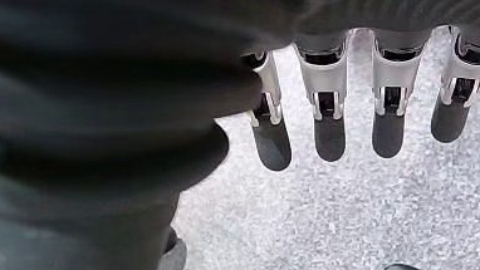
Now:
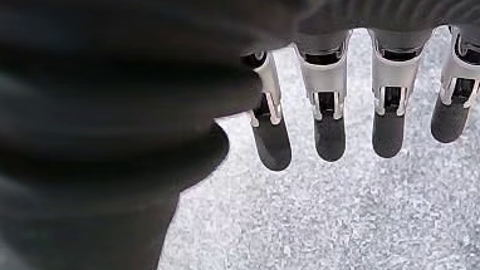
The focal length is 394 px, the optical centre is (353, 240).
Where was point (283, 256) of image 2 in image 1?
[328, 233]
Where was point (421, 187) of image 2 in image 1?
[466, 169]
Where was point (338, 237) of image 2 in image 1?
[381, 216]
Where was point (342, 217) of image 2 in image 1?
[385, 197]
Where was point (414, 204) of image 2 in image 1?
[457, 185]
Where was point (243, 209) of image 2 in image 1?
[291, 186]
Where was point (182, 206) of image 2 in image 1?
[237, 183]
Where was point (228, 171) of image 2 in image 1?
hidden
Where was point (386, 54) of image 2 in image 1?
on the gripper
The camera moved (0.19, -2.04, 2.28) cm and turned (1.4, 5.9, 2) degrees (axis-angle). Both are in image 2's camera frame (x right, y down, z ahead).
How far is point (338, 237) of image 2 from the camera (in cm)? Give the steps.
Same point in image 1: (381, 216)
Lens distortion: small
With the camera's turn undone = (381, 216) rotated by (-1.4, -5.9, -2) degrees = (340, 225)
Shift in y = 225 - 237 = -12 px
Pixels from centre = 225 - 240 = -15 px
Depth = (focal length × move down - pixels from centre × move ahead) / shift = (394 × (-2.04) - (-15) × 2.28) / (-12) = (-803.76 - (-34.2)) / (-12) = -769.56 / (-12) = 64.1 cm
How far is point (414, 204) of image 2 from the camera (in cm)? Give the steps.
Same point in image 1: (457, 185)
Lens distortion: small
With the camera's turn undone = (457, 185) rotated by (-1.4, -5.9, -2) degrees = (413, 193)
Shift in y = 193 - 204 = -11 px
Pixels from centre = 193 - 240 = -47 px
Depth = (focal length × move down - pixels from centre × move ahead) / shift = (394 × (-2.04) - (-47) × 2.28) / (-11) = (-803.76 - (-107.16)) / (-11) = -696.6 / (-11) = 63.3 cm
